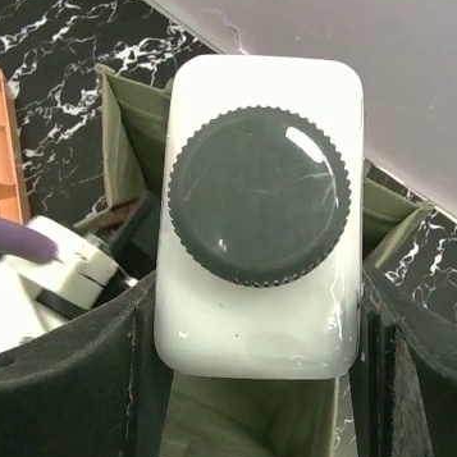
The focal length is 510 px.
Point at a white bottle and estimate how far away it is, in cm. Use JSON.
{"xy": [260, 254], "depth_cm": 9.3}
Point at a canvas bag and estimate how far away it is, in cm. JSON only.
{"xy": [265, 429], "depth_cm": 52.6}
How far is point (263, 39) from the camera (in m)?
0.696
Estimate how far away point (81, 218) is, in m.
0.599
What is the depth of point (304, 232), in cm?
9.5
